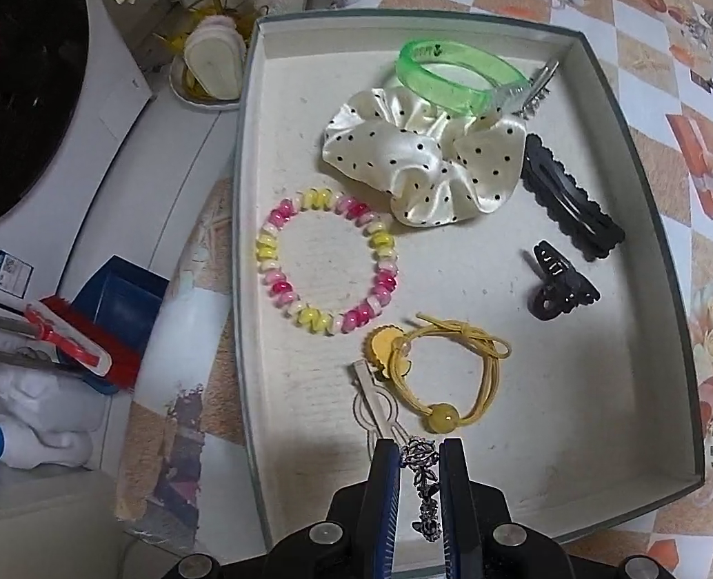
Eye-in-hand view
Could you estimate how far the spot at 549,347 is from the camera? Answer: Looks like 19.2cm.
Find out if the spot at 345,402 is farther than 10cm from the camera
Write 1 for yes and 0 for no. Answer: 1
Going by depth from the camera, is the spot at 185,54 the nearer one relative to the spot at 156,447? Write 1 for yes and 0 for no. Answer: 0
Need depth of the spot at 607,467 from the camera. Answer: The depth is 17.5cm.
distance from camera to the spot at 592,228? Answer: Somewhere near 20.4cm.
